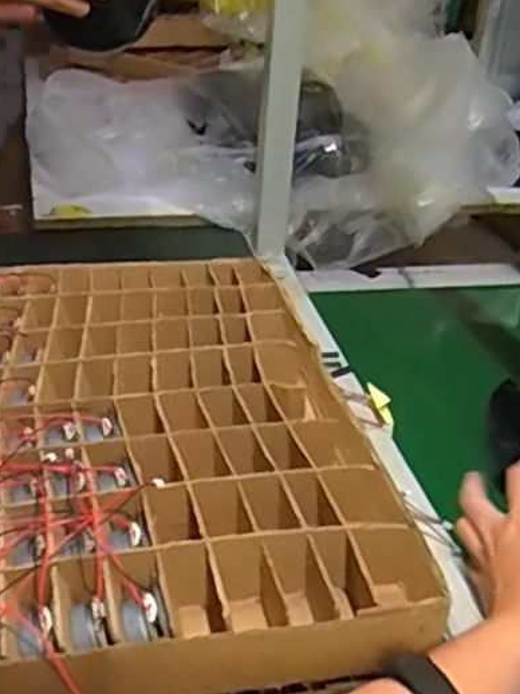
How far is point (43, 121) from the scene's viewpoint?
1227 millimetres

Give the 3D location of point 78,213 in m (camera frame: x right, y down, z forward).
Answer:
(-0.268, -0.196, 1.134)

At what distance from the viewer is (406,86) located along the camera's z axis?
1.271 m

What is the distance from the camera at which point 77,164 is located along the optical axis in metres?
1.247

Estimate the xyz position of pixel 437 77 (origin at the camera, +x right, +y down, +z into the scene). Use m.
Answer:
(0.277, -0.425, 1.243)

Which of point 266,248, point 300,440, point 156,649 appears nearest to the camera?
point 156,649

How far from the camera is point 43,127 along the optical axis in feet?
4.026

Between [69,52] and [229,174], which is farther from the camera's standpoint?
[69,52]

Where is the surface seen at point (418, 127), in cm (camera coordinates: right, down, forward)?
(24.9, -34.8, 125.7)

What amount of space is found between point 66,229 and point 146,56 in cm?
65.8

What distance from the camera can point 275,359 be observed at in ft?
2.196

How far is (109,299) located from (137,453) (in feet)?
0.696

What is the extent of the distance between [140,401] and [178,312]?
128 millimetres

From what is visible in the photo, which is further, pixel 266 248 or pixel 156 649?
pixel 266 248

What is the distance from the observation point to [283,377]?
2.168 ft

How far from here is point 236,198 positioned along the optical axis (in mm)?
1171

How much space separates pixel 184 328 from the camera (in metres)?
0.689

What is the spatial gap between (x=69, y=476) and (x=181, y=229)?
0.676 meters

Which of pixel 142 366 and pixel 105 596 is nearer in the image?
pixel 105 596

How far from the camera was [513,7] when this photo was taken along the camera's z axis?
64.75 inches

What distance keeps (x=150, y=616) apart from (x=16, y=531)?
0.322 ft

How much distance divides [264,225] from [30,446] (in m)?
0.624

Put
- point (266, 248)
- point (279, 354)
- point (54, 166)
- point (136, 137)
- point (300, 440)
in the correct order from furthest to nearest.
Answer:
point (136, 137) → point (54, 166) → point (266, 248) → point (279, 354) → point (300, 440)
